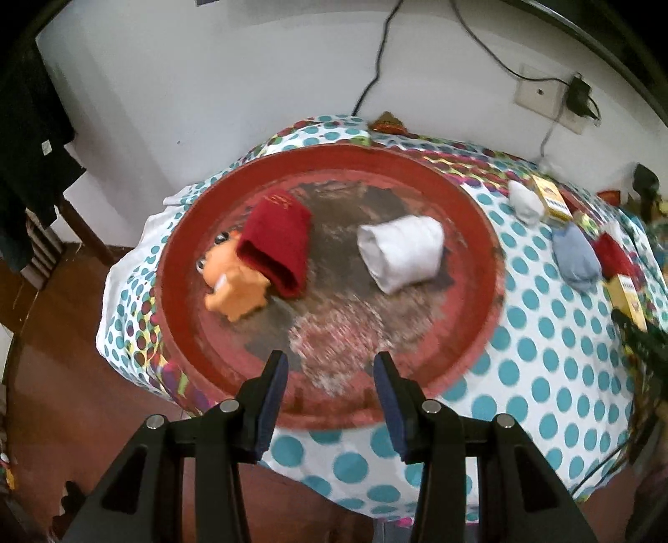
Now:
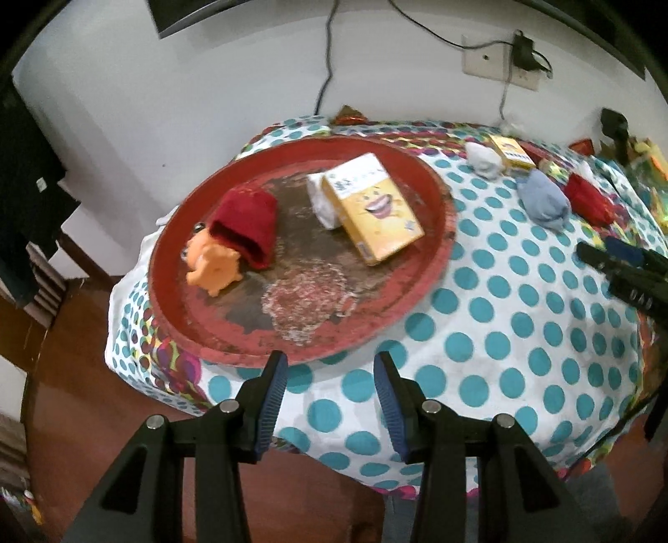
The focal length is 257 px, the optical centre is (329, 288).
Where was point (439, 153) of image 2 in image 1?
[481, 185]
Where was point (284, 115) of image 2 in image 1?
[318, 108]
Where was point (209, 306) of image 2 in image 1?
[226, 329]
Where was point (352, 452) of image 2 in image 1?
[371, 499]
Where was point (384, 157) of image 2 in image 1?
[428, 183]
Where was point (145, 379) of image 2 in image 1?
[138, 374]
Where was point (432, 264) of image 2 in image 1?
[481, 332]
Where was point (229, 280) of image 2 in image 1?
[253, 305]
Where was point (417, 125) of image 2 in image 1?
[458, 147]
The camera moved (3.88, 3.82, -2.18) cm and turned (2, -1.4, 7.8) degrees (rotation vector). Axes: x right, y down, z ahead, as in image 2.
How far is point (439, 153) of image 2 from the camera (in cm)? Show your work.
In image 1: (481, 185)
Lens distortion: too large to triangulate
Depth ≈ 32.2 cm
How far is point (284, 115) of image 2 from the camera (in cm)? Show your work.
In image 1: (318, 108)
Lens distortion: too large to triangulate
Depth ≈ 43.5 cm
